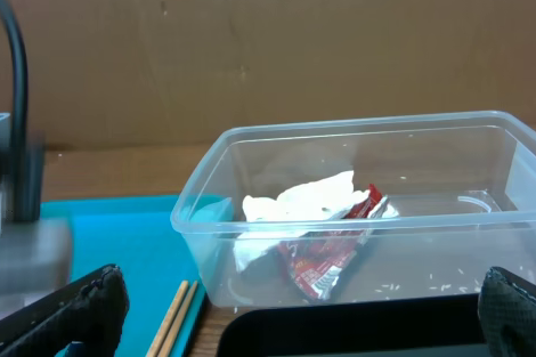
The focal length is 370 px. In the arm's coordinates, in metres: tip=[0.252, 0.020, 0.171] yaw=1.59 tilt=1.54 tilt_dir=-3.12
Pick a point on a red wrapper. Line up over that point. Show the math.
Red wrapper: pixel (318, 258)
Spot straight below the gripper: below the image
Gap right in the image ≈ 0.000 m
Gap up in the image ≈ 0.150 m
Image right, in the arm's axes = (cos(yaw), sin(yaw)) = (cos(1.59), sin(1.59)) = (-0.019, 1.000)
Image up, in the arm's axes = (-sin(yaw), cos(yaw)) = (-1.000, -0.019)
Move = gap right × image right + gap up × image up = 0.000 × (-0.019, 1.000) + 0.150 × (-1.000, -0.019) = (-0.150, -0.003) m
Goal = tip + move = (0.252, 0.020) + (-0.150, -0.003) = (0.102, 0.017) m
Length of the move = √((-0.150)² + (-0.003)²) = 0.150 m
Lined up before moving (within 0.02 m)? 0.150 ≥ 0.02, so no
